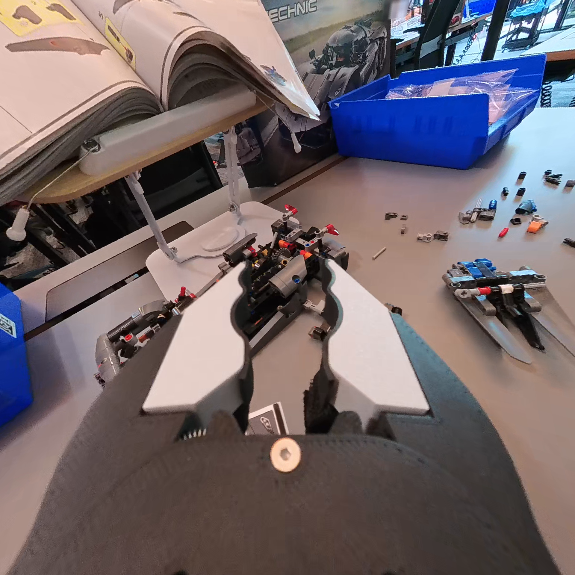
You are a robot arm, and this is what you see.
Distance of the partly built car chassis at (280,273) from the lens? Give it in cm. Just the number. 24.0
What's the distance from my viewpoint to the build at (133,336)? Give it in cm. Just the number. 22.6
The spot at pixel (140,366) or the spot at pixel (188,209): which one is nearer the camera? spot at pixel (140,366)
From where the camera sits, does the spot at pixel (244,135) lie nearer than the spot at pixel (243,14)? (yes/no) No
Which is farther from the spot the photo was taken from, the spot at pixel (230,88) or the spot at pixel (550,181)? spot at pixel (550,181)
What is the distance between the camera and the spot at pixel (482,364)? Give it in cm. Just the number. 18.7
